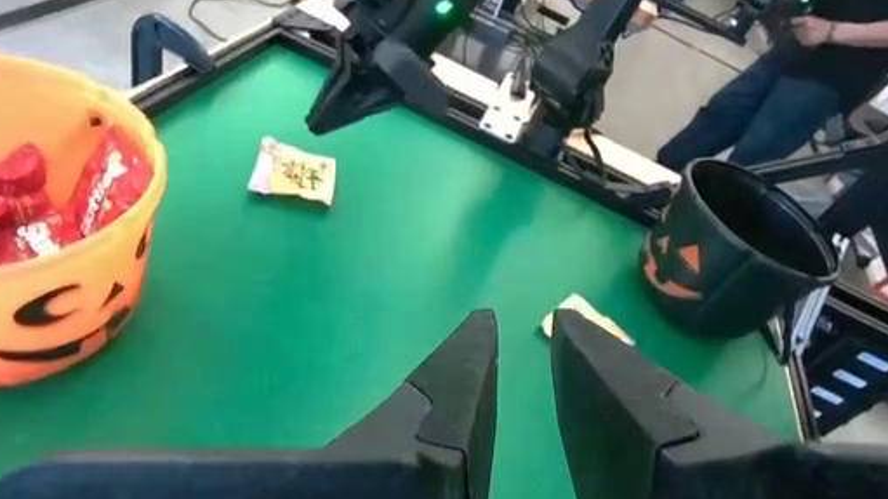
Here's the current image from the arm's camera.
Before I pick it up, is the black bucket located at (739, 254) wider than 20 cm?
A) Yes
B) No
B
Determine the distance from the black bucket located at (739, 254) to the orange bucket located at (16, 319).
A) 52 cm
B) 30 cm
A
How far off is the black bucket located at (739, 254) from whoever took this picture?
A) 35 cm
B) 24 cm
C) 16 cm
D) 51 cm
D
